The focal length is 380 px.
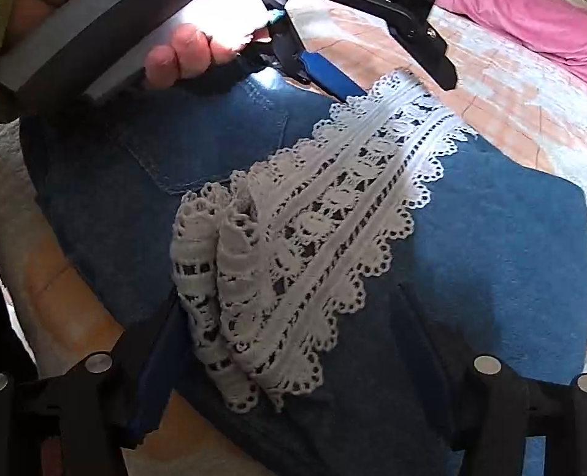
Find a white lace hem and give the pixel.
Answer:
(296,220)

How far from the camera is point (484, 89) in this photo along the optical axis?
1.134ft

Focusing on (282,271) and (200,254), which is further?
(282,271)

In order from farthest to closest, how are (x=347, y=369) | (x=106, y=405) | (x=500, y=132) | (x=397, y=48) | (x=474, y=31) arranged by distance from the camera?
(x=474, y=31), (x=397, y=48), (x=500, y=132), (x=347, y=369), (x=106, y=405)

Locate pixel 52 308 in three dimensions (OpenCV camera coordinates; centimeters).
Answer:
(-11.1, 3.6, 14.6)

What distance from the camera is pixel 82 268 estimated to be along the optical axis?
0.443 feet

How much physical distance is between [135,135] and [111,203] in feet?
0.143

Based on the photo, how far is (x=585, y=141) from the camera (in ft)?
1.029

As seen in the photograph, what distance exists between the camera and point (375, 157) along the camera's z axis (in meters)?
0.164

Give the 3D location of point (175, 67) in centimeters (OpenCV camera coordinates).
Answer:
(-4.9, -7.0, 13.8)

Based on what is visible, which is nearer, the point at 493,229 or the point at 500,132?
the point at 493,229

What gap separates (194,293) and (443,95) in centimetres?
30.3

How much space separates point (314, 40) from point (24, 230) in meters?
0.314

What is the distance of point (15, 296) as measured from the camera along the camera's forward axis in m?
0.155

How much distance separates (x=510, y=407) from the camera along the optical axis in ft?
0.195

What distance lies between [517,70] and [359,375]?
0.518 metres

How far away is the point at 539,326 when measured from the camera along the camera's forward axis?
0.455 feet

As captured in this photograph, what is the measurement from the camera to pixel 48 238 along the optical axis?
0.531 ft
